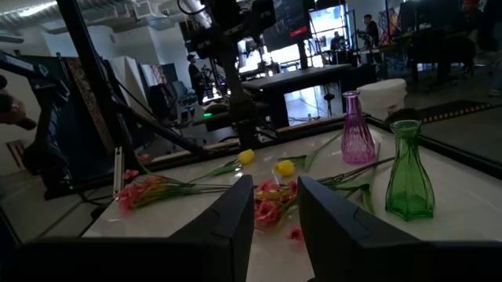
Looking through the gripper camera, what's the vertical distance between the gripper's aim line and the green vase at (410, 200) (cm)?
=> 13.8 cm down
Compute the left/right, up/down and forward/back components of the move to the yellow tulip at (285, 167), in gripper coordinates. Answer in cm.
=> 6.0 cm right, 18.3 cm down and 39.5 cm forward
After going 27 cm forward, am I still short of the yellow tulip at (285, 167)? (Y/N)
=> Y
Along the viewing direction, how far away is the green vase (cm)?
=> about 34.3 cm
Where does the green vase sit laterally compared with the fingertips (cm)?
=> 20.4 cm right
